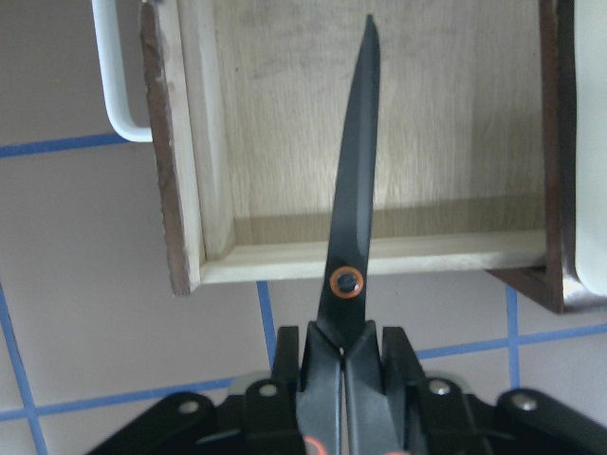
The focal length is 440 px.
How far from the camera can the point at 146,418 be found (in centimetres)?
9.9

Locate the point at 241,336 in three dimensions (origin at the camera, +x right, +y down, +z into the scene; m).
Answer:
(-0.068, 0.106, 0.430)

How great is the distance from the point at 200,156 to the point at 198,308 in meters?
0.214

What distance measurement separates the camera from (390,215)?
286 millimetres

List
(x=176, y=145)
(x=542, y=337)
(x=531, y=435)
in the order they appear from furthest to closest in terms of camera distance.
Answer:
1. (x=542, y=337)
2. (x=176, y=145)
3. (x=531, y=435)

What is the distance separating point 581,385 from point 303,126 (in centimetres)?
41.3

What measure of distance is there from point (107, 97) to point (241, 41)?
0.085 metres

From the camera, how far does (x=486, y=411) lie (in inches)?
4.23

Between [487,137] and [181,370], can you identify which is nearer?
[487,137]

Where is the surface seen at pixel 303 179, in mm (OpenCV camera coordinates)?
(-5, -31, 287)

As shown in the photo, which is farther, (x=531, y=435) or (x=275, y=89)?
(x=275, y=89)

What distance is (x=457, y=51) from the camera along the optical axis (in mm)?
265

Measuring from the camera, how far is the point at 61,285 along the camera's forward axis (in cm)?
41.1

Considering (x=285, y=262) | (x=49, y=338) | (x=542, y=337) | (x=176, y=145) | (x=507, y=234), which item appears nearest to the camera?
(x=176, y=145)

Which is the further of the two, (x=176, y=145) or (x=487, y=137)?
(x=487, y=137)

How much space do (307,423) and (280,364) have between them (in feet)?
0.073

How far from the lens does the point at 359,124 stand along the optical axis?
14.6 cm

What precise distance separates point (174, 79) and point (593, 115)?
195mm

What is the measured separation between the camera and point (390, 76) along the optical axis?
0.885 ft

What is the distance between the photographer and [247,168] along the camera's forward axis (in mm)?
287

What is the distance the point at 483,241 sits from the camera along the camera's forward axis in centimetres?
26.9

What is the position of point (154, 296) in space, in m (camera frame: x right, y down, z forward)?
(-0.148, 0.065, 0.417)

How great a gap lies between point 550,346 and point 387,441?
391 mm
